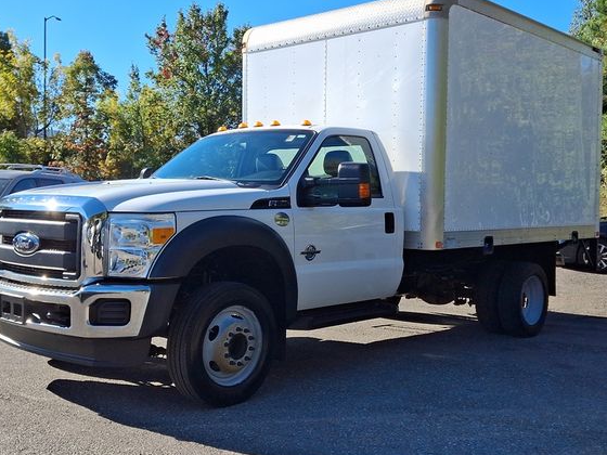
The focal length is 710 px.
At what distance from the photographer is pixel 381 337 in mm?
8001

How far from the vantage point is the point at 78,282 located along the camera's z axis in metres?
4.72

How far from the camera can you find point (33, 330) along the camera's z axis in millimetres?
4909

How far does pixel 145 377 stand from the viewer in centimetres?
591

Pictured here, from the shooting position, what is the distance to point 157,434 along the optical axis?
4.50m

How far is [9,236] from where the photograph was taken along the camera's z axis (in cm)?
527

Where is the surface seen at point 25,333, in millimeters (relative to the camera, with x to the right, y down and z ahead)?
(-1979, 752, 4989)

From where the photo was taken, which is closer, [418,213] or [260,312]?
[260,312]

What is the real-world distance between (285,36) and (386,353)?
140 inches

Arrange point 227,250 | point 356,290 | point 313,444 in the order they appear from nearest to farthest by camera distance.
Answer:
point 313,444 → point 227,250 → point 356,290

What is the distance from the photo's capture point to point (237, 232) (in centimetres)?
507

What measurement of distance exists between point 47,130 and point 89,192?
1221 inches

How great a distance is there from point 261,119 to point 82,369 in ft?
11.3

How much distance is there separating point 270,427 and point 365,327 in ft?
13.0

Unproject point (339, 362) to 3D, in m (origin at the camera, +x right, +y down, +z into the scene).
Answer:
(0.34, 1.27, 6.68)

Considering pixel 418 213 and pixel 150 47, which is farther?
pixel 150 47

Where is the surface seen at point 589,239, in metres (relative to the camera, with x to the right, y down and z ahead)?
(3.83, 0.17, 9.57)

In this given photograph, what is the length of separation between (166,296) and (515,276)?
4697 millimetres

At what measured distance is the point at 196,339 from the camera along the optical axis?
4.85 meters

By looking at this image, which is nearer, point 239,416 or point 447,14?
point 239,416

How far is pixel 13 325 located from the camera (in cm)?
506

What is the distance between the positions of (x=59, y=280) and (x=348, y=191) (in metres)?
2.35

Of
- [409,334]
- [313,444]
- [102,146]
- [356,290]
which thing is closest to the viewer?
[313,444]
